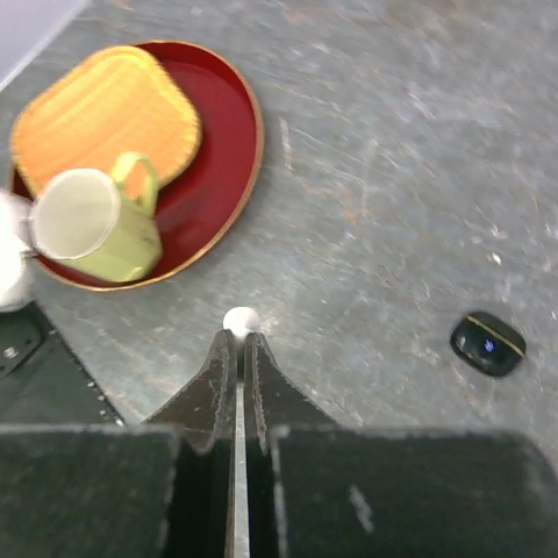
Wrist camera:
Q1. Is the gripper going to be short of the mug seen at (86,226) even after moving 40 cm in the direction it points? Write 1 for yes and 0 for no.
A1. 0

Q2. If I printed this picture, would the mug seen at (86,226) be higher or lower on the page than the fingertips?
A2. higher

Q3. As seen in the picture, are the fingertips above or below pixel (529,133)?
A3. below

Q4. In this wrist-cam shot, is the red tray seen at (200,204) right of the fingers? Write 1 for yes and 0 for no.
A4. 0

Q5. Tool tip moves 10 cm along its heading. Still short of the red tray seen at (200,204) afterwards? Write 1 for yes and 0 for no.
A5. 1

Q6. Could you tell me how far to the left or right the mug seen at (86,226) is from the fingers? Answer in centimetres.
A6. 14.4 cm left

